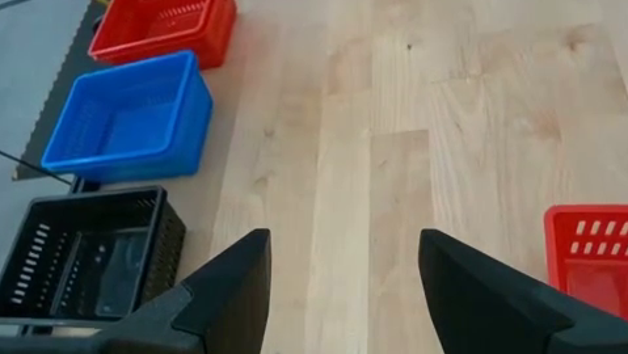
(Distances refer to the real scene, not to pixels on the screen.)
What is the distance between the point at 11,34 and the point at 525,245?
11.185ft

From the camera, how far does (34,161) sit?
6.555 feet

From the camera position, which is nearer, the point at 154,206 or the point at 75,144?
the point at 154,206

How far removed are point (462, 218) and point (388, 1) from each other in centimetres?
24.4

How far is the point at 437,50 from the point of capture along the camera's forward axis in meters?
0.381

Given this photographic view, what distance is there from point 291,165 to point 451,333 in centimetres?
29.9

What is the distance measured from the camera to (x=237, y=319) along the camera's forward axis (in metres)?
0.075

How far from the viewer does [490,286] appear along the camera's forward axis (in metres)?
0.073

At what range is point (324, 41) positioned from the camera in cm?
43.9

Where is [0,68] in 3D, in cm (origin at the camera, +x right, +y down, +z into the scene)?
(-194.9, -67.3, 259.2)

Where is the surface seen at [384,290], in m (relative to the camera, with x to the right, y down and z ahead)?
(0.050, 0.080, 0.301)

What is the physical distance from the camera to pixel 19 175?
2.032 metres

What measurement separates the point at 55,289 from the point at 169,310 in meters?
0.394

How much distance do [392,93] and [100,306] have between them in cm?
32.2

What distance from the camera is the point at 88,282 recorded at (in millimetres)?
388

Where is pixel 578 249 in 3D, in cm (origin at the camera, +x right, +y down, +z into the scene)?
(16.0, 4.4, 25.6)

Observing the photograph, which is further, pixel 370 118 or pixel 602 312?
pixel 370 118

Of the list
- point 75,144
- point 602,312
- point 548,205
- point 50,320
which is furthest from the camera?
point 75,144

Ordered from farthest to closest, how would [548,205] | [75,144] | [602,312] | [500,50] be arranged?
1. [75,144]
2. [500,50]
3. [548,205]
4. [602,312]

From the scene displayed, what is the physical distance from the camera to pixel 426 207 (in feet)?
1.043

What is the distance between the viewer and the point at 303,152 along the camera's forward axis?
38.2 centimetres

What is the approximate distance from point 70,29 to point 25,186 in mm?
1081
